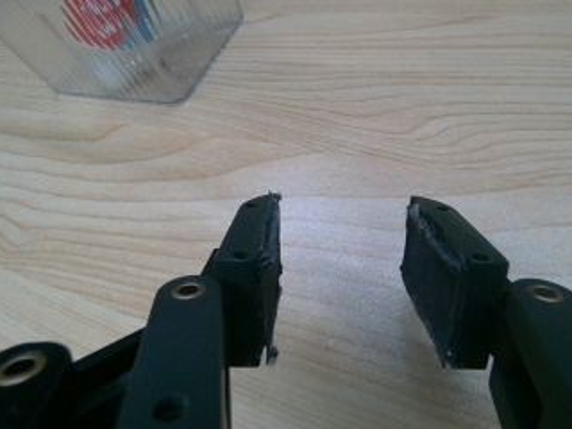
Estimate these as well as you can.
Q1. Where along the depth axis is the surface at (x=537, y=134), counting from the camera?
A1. 13.8 centimetres from the camera.

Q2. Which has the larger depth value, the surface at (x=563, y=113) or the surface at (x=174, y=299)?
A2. The surface at (x=563, y=113) is farther.

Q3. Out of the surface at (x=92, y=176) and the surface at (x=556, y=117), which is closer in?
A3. The surface at (x=556, y=117) sits closer.

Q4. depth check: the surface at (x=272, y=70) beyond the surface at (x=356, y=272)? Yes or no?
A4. Yes.

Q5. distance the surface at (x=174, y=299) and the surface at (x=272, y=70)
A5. Roughly 15.8 centimetres in a straight line.

